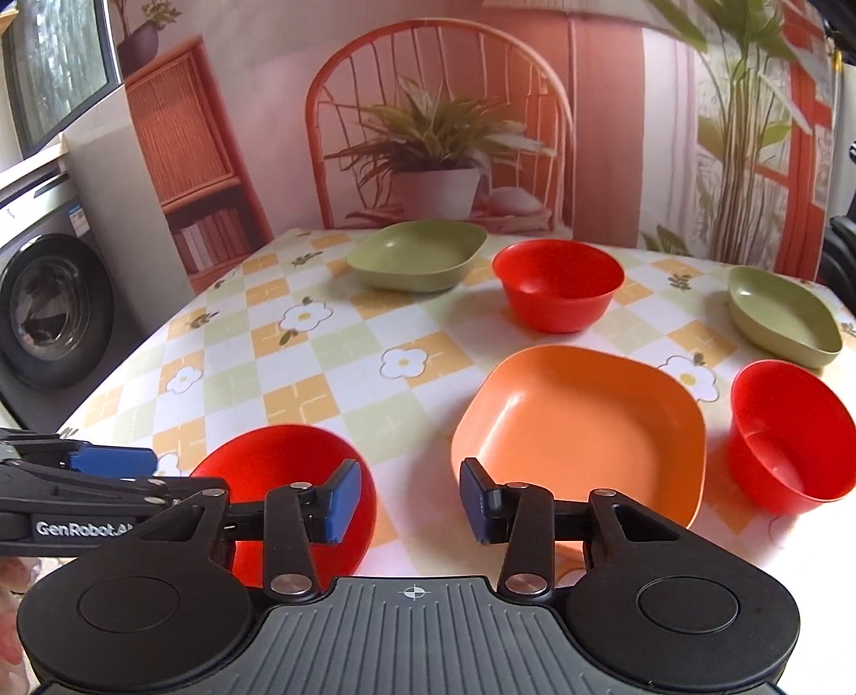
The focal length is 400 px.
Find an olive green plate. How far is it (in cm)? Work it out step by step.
Position in the image: (426, 254)
Opposite edges: (347, 256), (475, 256)
Span in the image = 475 − 347 = 128 px
Physical span ≈ 15.0 cm
Depth = focal length × physical span ÷ span in the image = 400 × 15.0 ÷ 128 = 46.9 cm
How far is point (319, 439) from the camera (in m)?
0.20
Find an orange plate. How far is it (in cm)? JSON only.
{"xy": [568, 421], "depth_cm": 25.6}
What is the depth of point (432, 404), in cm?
29.6
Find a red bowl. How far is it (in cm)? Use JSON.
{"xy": [560, 285], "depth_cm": 37.4}
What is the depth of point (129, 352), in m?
1.25
